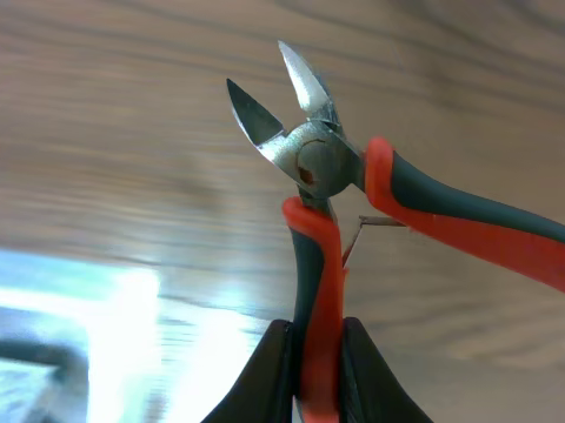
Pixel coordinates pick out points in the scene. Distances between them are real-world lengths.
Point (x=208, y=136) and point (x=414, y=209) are 23.2 cm apart.
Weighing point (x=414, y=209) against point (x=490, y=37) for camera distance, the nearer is point (x=414, y=209).
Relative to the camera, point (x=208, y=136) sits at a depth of 28.5 cm.
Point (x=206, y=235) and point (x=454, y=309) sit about 20.1 cm from each other.
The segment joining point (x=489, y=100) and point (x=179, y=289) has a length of 27.3 cm.
